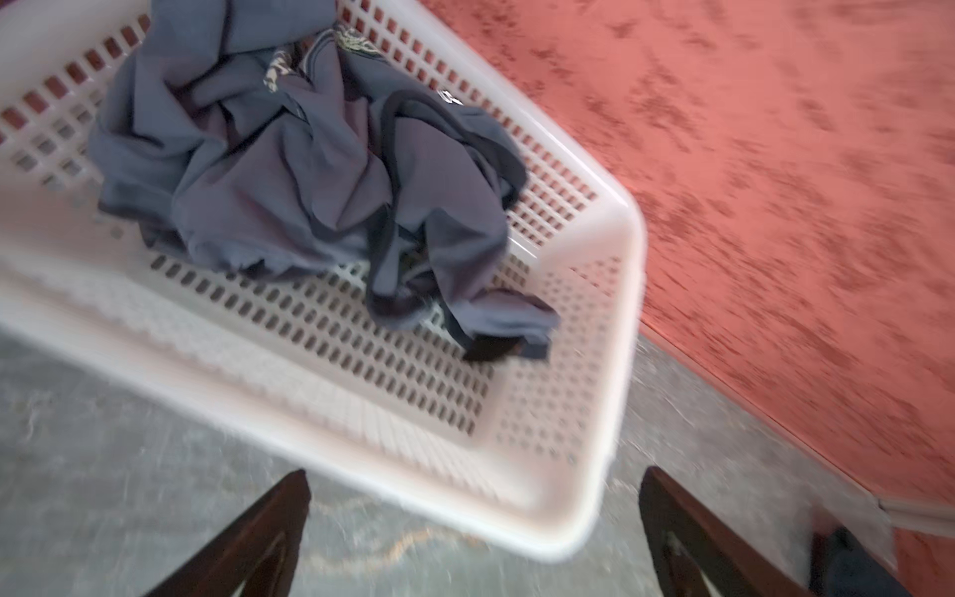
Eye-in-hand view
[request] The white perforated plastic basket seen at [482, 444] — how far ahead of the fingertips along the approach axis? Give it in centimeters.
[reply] 13.5 centimeters in the pointing direction.
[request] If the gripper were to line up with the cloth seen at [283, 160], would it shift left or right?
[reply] Left, I think.
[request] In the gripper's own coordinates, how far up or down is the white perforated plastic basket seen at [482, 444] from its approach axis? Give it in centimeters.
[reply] Move 14.0 centimeters down.
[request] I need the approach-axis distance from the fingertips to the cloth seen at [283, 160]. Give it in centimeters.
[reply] Close to 15.7 centimeters.
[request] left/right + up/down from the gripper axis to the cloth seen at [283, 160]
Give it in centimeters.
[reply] Go 11.4 centimeters left and 6.5 centimeters up.
